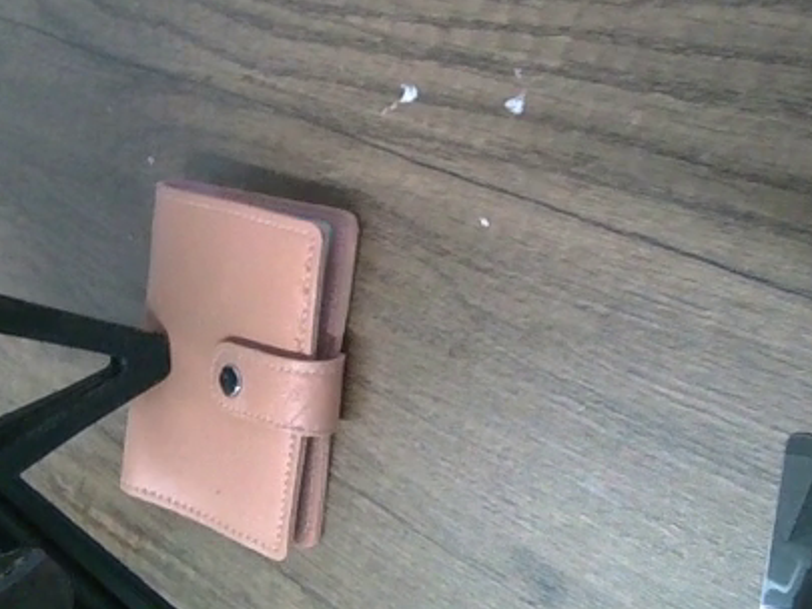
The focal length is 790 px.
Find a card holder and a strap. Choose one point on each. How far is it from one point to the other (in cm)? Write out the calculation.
Card holder: pixel (227, 447), depth ≈ 23.9 cm
Strap: pixel (271, 387), depth ≈ 22.4 cm
Gap in the image plane ≈ 2.6 cm
Depth gap = 23.9 − 22.4 = 1.5 cm
Straight-line distance = √(gap in the image plane² + depth gap²) = √(2.6² + 1.5²) = 3.0 cm
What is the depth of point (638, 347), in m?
0.18
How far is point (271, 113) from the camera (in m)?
0.24
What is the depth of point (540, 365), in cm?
19.7
